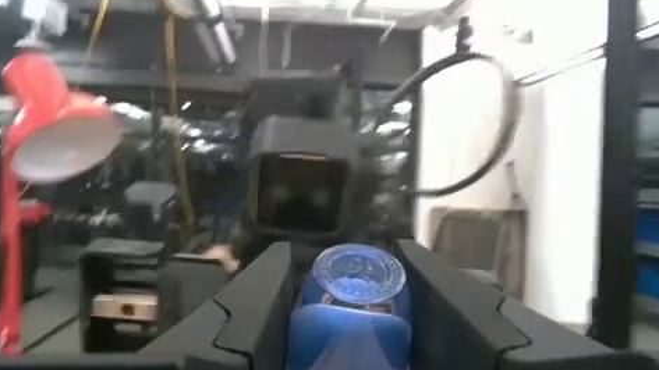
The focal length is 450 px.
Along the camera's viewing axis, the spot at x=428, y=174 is 4.18 m out.
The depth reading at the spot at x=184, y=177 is 4.38 m.
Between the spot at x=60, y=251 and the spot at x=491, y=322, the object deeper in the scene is the spot at x=60, y=251.
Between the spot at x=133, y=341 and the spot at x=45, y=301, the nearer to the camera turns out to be the spot at x=133, y=341.
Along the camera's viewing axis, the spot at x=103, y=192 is 4.28 m out.
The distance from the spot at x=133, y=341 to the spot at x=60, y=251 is 4.82 m.
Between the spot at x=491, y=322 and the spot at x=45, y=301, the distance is 4.72 m.
